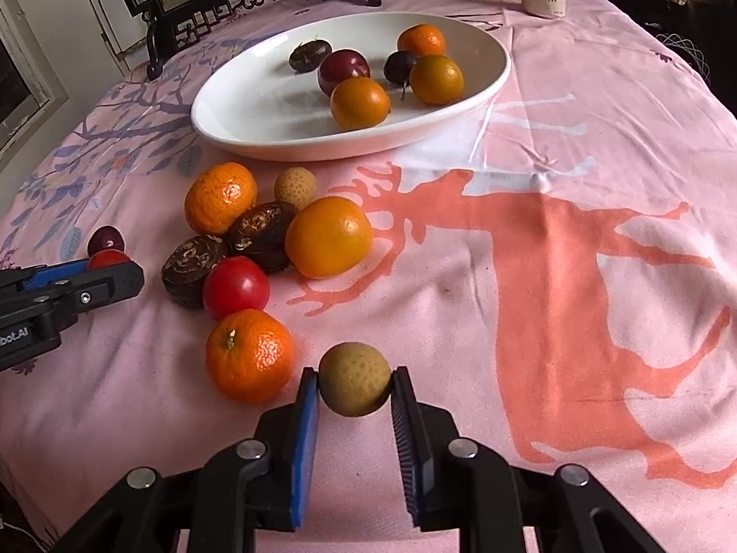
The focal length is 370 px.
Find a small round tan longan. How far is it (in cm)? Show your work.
Position in the image: (354, 379)
Edges: (354, 342), (354, 417)
Size in pixels = 417 - 342 = 75 px
True size ≈ 2.4 cm
Depth = focal length · true size / size in pixels = 370 · 2.4 / 75 = 11.8 cm
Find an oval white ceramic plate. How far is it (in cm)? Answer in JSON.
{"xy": [243, 115], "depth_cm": 27.6}
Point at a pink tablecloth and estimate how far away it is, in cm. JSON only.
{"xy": [634, 133], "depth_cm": 19.6}
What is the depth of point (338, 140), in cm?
18.5
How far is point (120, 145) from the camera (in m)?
0.338
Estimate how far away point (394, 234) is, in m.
0.187
